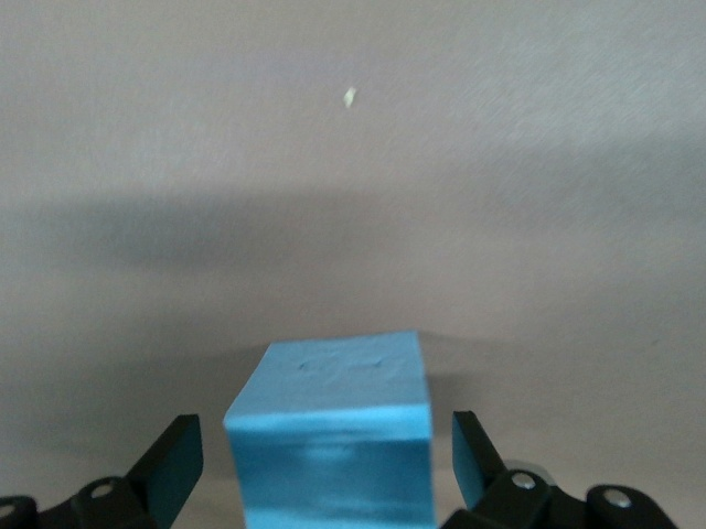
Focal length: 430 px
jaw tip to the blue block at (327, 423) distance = 0.04 m.
